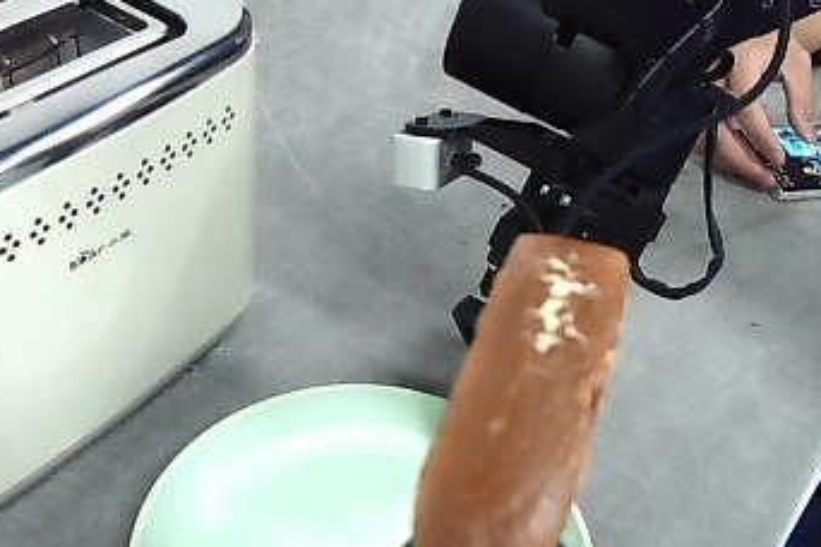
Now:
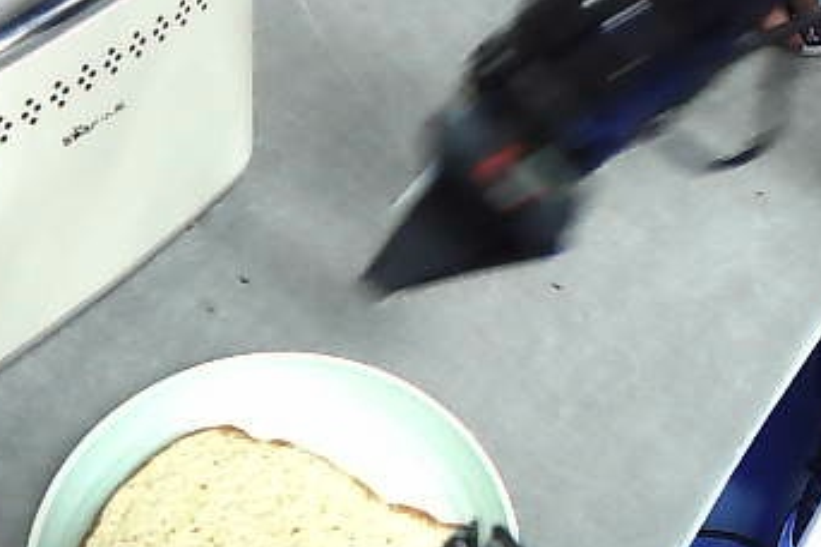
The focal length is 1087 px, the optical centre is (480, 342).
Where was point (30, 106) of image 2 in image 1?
[38, 226]
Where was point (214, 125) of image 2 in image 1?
[216, 262]
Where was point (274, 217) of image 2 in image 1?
[275, 358]
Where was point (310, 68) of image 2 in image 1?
[307, 222]
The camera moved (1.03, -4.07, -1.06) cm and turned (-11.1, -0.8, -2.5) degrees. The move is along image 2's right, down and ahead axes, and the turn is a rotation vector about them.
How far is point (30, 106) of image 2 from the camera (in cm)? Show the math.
Same point in image 1: (38, 226)
Lens distortion: small
With the camera's turn undone = (38, 226) rotated by (11.1, 0.8, 2.5) degrees = (48, -13)
Shift in y = -13 - 106 = -119 px
Pixels from centre = -13 - 342 = -355 px
Depth = (focal length × move down - pixels from centre × move ahead) / shift = (1087 × (-4.07) - (-355) × (-1.06)) / (-119) = (-4424.09 - 376.3) / (-119) = -4800.39 / (-119) = 40.3 cm
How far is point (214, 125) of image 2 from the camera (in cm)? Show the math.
Same point in image 1: (216, 262)
Lens distortion: small
With the camera's turn undone = (216, 262) rotated by (11.1, 0.8, 2.5) degrees = (232, 33)
Shift in y = 33 - 125 = -92 px
Pixels from centre = 33 - 342 = -309 px
Depth = (focal length × move down - pixels from centre × move ahead) / shift = (1087 × (-4.07) - (-309) × (-1.06)) / (-92) = (-4424.09 - 327.54) / (-92) = -4751.63 / (-92) = 51.6 cm
